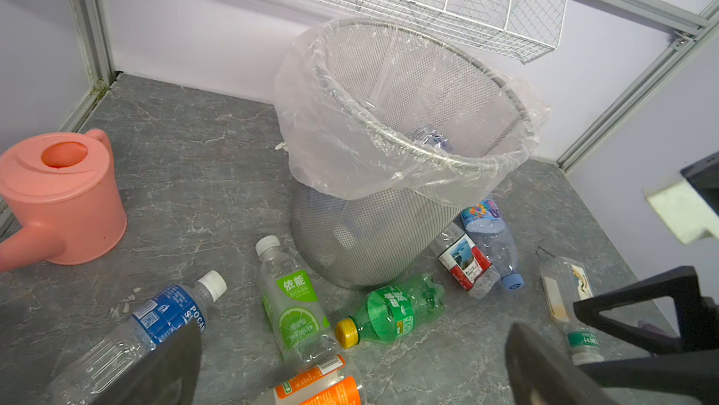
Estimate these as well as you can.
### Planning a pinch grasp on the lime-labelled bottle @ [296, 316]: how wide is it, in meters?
0.063

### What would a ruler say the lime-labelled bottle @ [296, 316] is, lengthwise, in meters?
0.157

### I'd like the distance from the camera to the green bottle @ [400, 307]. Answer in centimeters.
41.0

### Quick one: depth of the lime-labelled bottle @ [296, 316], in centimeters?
36.7

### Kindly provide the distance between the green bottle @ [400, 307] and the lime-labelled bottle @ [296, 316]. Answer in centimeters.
13.5

